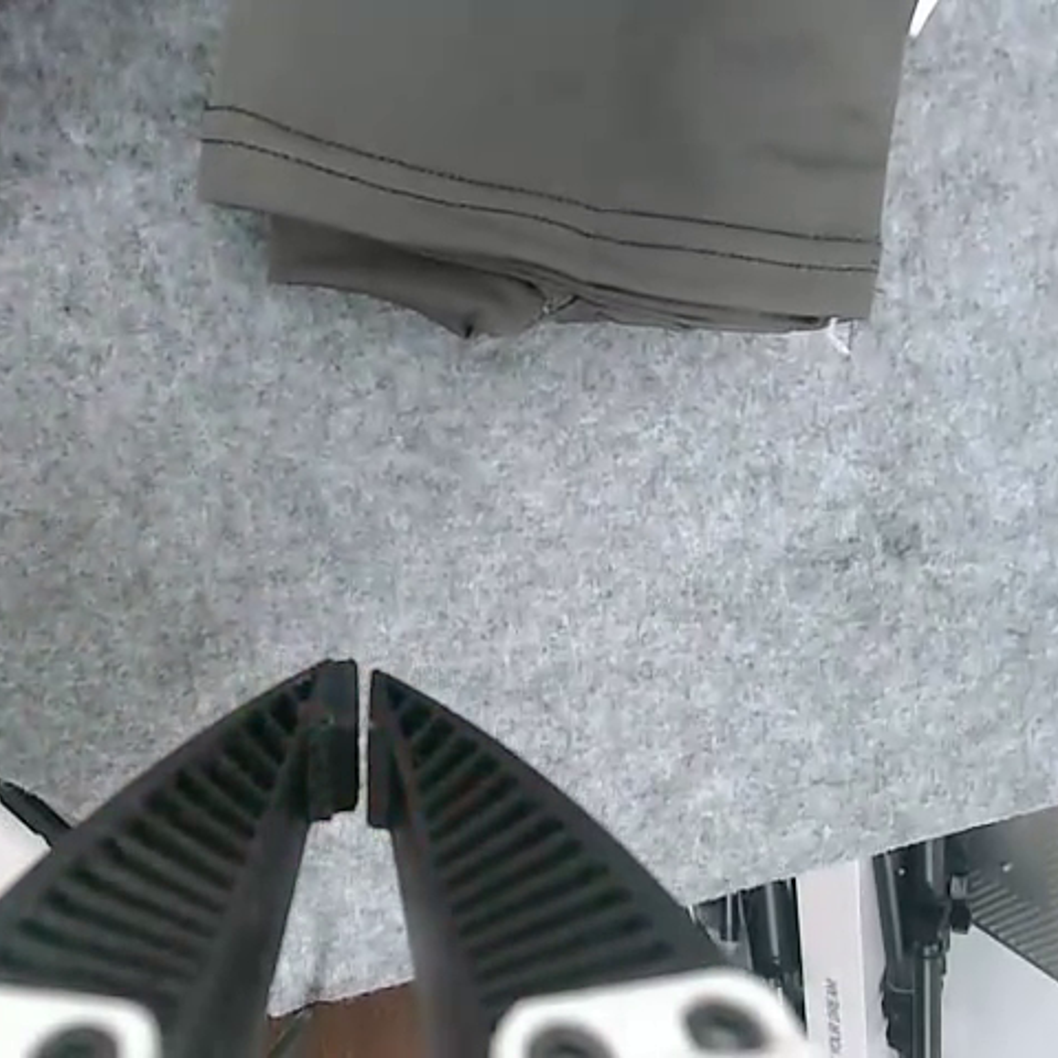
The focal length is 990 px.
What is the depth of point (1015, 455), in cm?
29.7
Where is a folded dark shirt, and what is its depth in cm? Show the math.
Location: (560, 131)
Endpoints: (199, 169), (887, 169)
Size in pixels = 887 - 199 = 688 px
Real size: about 15.4 cm
Depth = focal length * real size / size in pixels = 990 * 15.4 / 688 = 22.2 cm
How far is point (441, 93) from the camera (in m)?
0.22
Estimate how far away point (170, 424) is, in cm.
24.1
